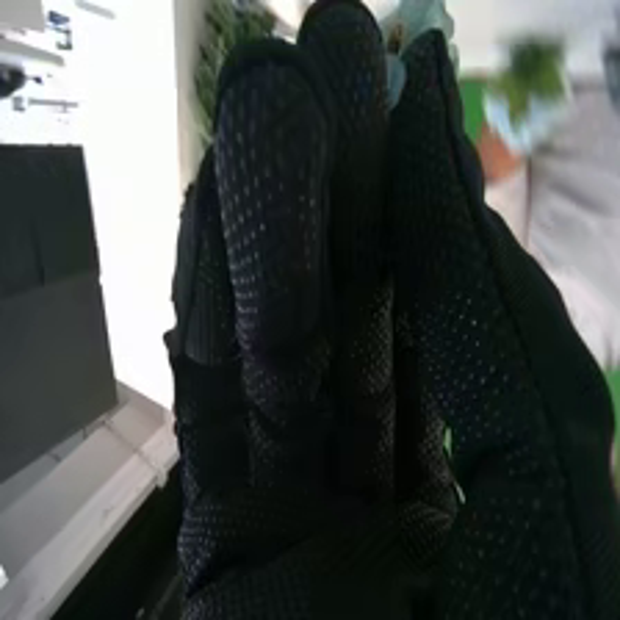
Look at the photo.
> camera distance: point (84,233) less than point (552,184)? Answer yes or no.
no
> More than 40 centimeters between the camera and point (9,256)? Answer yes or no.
yes
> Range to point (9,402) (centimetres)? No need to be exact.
Around 63 centimeters.
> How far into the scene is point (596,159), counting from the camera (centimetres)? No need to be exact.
Depth: 53 centimeters.
